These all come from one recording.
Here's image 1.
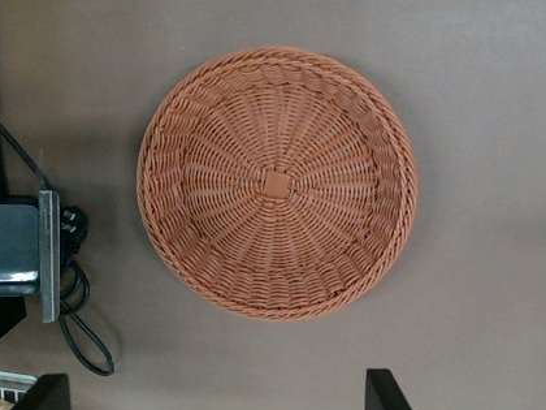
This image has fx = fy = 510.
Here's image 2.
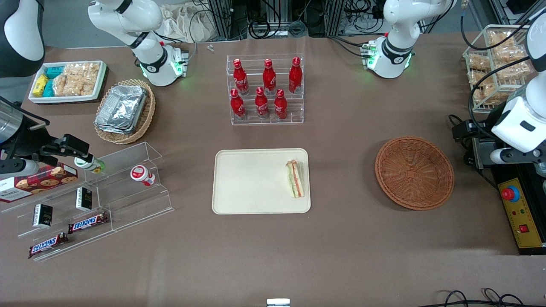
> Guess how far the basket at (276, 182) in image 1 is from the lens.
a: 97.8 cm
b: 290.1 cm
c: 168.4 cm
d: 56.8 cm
d: 56.8 cm
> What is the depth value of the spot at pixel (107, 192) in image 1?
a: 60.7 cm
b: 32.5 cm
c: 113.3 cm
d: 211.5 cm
a: 60.7 cm
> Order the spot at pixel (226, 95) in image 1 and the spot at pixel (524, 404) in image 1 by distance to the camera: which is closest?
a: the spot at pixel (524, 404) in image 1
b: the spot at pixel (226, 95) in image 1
b: the spot at pixel (226, 95) in image 1
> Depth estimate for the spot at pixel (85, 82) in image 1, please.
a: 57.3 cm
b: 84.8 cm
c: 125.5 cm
a: 57.3 cm
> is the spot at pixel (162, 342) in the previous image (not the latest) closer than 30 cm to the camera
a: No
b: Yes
a: No
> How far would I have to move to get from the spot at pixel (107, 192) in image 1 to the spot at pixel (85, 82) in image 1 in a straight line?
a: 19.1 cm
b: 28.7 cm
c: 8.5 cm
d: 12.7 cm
d: 12.7 cm
